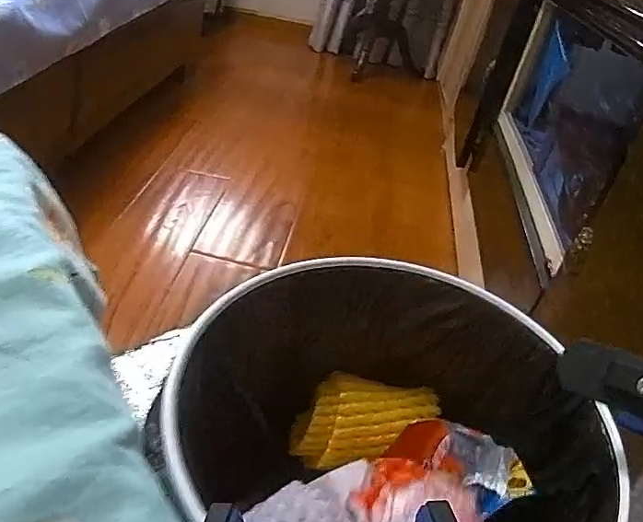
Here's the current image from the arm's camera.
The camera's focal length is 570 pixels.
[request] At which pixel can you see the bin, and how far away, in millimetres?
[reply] column 578, row 480, 224 millimetres
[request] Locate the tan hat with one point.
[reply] The camera can't see the tan hat from here.
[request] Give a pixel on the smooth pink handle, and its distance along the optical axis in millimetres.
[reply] I don't see a smooth pink handle.
